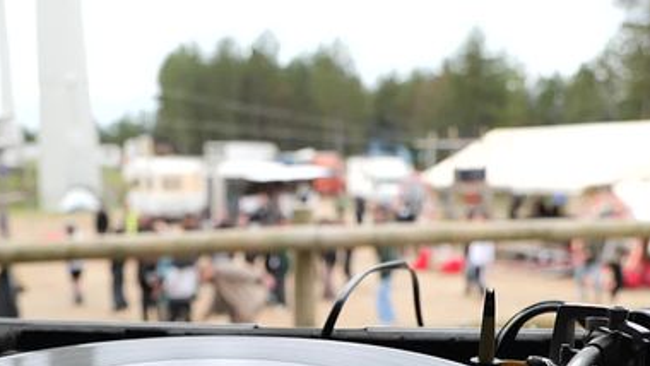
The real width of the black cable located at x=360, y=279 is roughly 5.2 centimeters.
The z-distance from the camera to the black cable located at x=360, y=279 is 71.1 centimeters.
